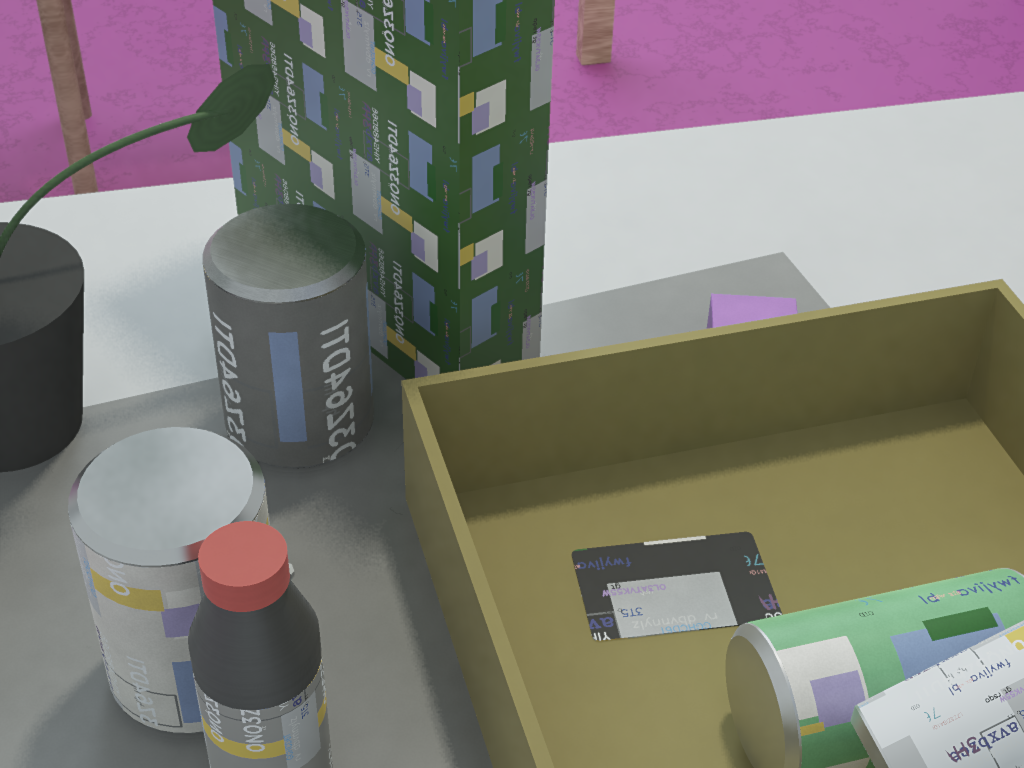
Q: Ranking the can at column 291, row 333 and the point at column 589, row 54 by distance from the camera, which comes out farther?
A: point at column 589, row 54
Q: Camera-to-card at column 674, row 586 range, in m? Number only.
A: 0.70
Q: Please tell me the depth of the bottle at column 257, row 656 as seen from the camera. Measure in m. Number only.
A: 0.54
